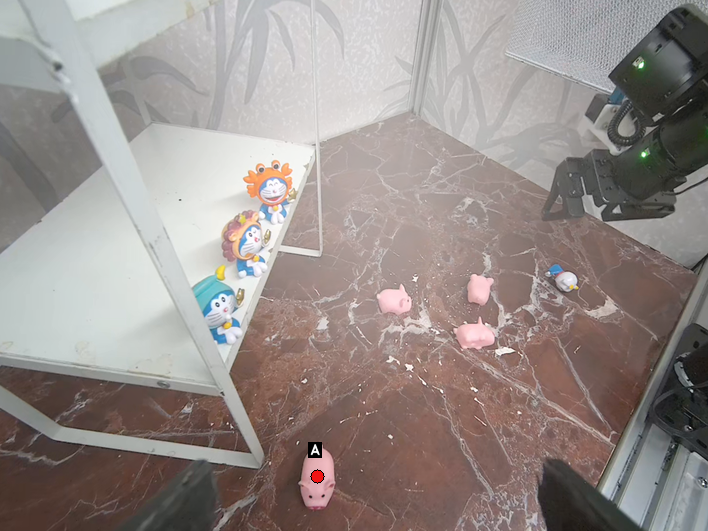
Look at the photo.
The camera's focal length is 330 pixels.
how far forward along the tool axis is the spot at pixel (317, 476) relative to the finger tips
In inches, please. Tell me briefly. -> 5.6 inches forward.
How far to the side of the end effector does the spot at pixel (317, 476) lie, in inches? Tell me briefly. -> From here, 2.1 inches left.
